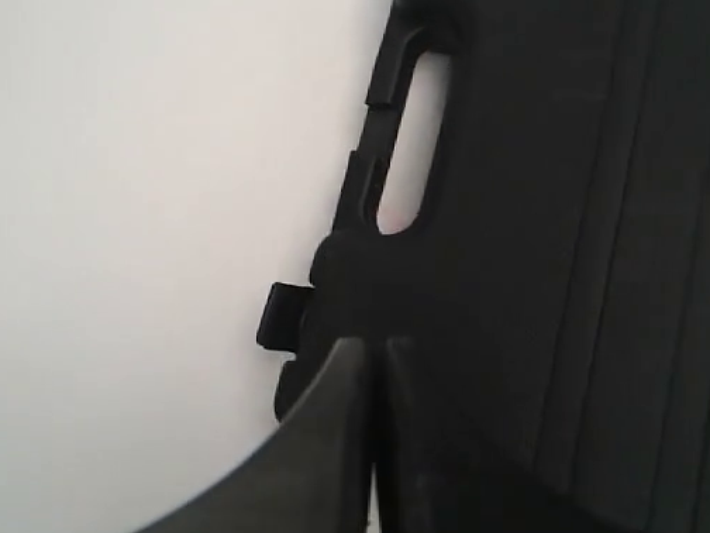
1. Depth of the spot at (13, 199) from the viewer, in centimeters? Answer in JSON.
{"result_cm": 38.9}
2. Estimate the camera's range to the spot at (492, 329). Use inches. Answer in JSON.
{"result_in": 10.1}
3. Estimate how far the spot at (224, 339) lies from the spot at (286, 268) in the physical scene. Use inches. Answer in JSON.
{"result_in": 1.8}
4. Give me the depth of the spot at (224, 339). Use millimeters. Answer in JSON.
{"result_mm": 342}
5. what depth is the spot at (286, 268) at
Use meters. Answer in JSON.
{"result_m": 0.341}
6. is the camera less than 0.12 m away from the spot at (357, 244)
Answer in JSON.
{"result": false}
